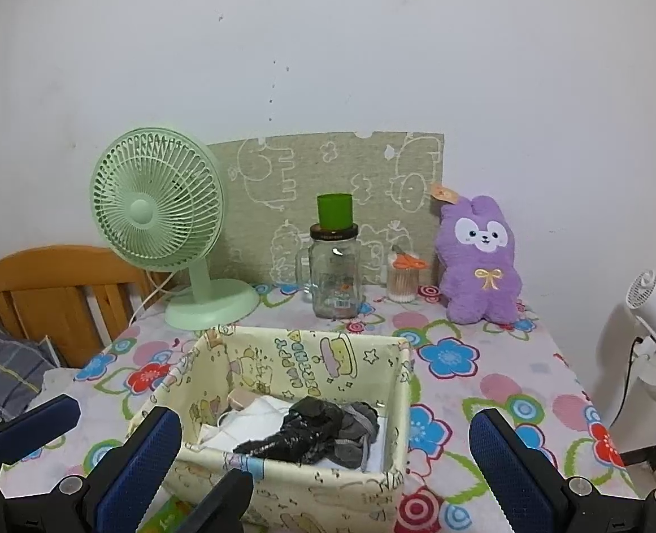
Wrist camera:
The range from the camera to pixel (x=145, y=293) is 686 millimetres.
As far as I can tell, pixel (x=294, y=99) is 562 millimetres from the camera.
The photo places pixel (x=598, y=349) at a depth of 636 millimetres.
Between pixel (x=66, y=510) and pixel (x=548, y=268), the distance is 748 millimetres.
Of pixel (x=272, y=23) and pixel (x=143, y=224), the one with the larger depth is pixel (x=272, y=23).
